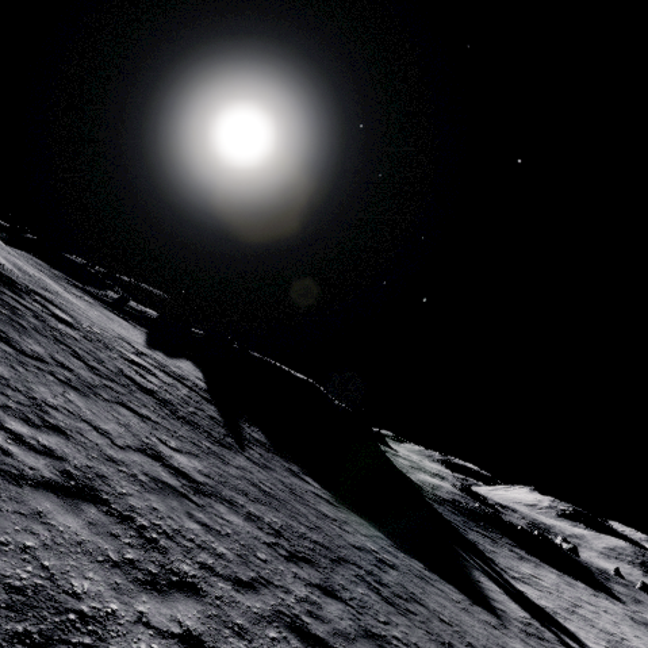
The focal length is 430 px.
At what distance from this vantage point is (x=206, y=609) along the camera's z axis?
19.0 feet

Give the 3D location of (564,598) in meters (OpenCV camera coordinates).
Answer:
(15.22, 17.48, 27.01)

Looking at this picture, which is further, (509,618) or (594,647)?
(594,647)

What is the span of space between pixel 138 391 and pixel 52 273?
2244 centimetres

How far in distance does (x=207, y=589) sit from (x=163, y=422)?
7202 mm

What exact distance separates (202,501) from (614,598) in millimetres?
49147

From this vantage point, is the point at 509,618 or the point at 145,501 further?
the point at 509,618

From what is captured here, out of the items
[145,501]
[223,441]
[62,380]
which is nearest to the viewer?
[145,501]

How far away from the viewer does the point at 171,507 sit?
313 inches

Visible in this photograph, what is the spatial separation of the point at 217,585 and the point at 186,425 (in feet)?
26.2

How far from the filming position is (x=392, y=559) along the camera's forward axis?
13.7m

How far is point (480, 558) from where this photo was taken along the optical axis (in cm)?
2484

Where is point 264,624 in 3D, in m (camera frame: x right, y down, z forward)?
(-0.88, 4.44, 6.24)

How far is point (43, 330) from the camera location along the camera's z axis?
14323 mm

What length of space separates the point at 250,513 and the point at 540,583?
27081 millimetres

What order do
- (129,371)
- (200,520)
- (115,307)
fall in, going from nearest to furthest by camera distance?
1. (200,520)
2. (129,371)
3. (115,307)

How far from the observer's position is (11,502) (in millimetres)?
5480

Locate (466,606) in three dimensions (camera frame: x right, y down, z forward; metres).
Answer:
(4.49, 9.00, 13.49)

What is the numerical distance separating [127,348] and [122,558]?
16.3 m

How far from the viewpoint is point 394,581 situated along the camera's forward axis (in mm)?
11712

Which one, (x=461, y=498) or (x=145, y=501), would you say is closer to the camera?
(x=145, y=501)

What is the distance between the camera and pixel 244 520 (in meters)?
9.48

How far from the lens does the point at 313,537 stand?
36.4 ft
